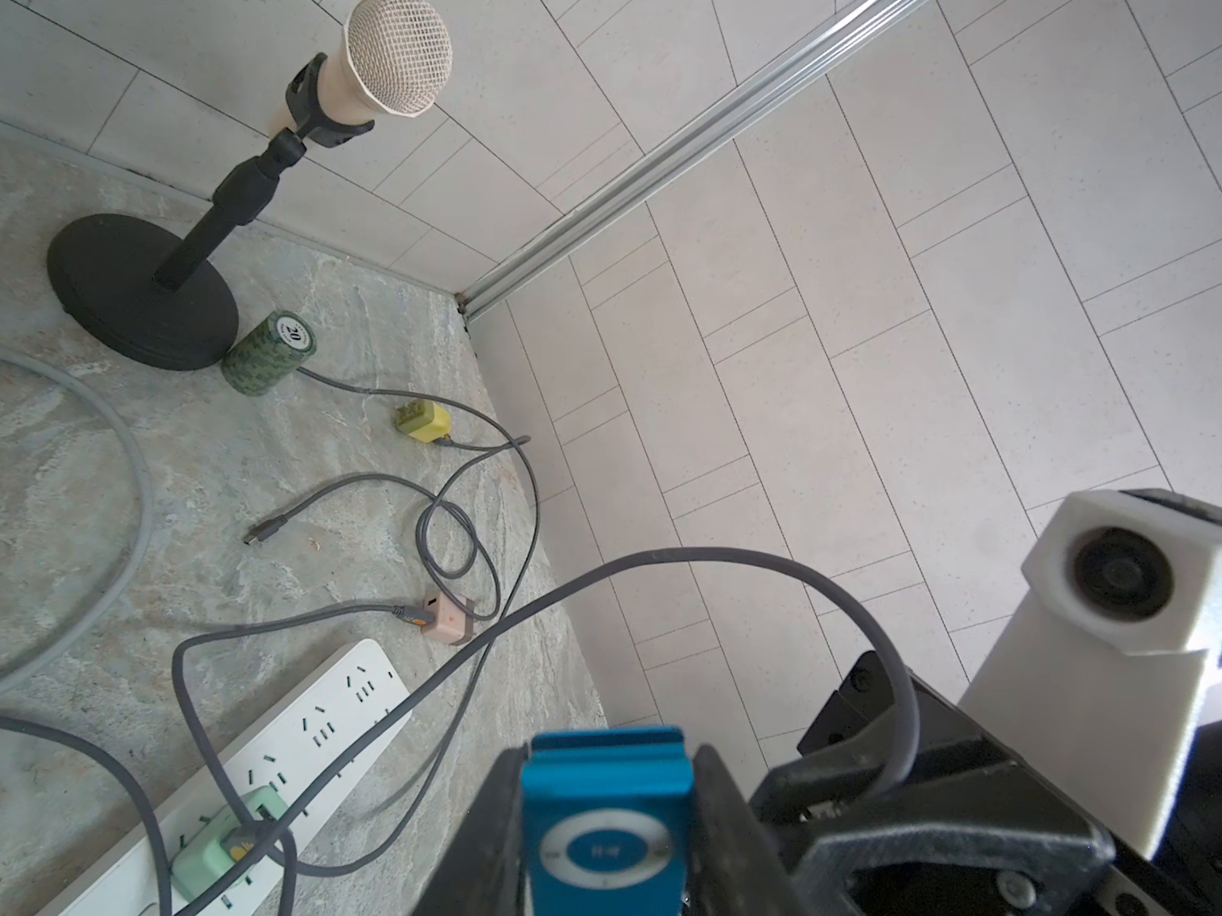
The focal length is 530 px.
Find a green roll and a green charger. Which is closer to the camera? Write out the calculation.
Green roll: at (270, 354), depth ~ 40.7 cm
Green charger: at (218, 850), depth ~ 25.5 cm
Compare the depths: 25.5 < 40.7
Closer to the camera: green charger
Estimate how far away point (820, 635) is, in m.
0.667
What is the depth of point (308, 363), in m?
0.501
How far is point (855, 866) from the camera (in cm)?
12.0
